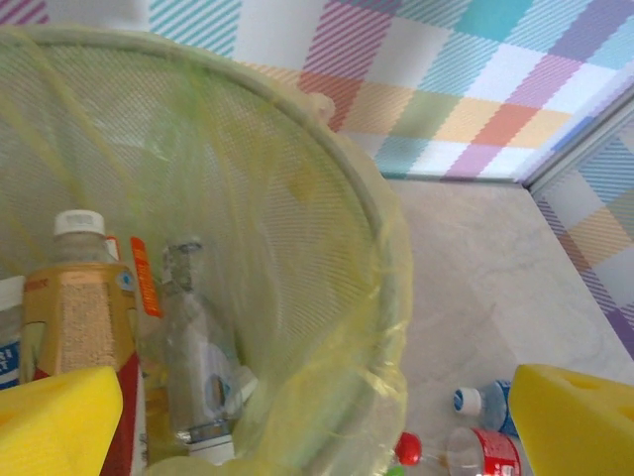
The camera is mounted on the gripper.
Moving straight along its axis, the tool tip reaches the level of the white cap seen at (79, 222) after 18.0 cm.
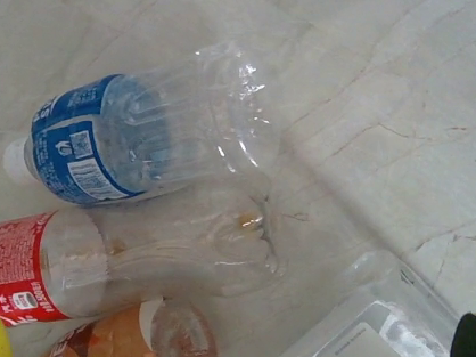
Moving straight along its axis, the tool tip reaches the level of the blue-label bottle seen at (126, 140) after 12.5 cm.
